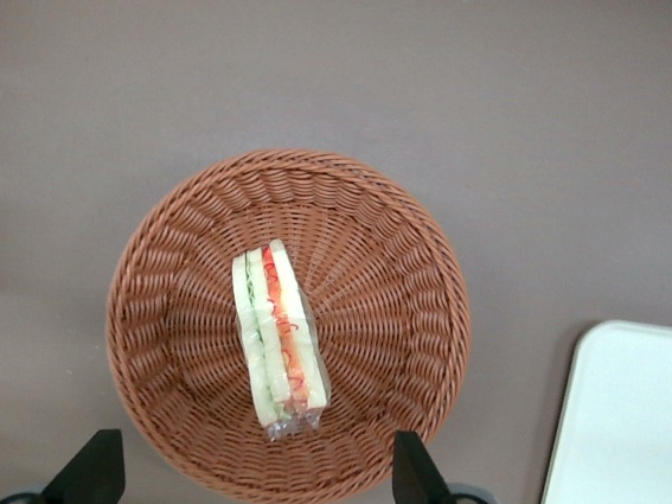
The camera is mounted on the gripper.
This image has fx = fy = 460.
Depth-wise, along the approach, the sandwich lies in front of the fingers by 160 mm.
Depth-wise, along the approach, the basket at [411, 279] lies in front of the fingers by 239 mm.
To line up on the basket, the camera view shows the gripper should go up.
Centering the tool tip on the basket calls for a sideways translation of 113 mm to the right.
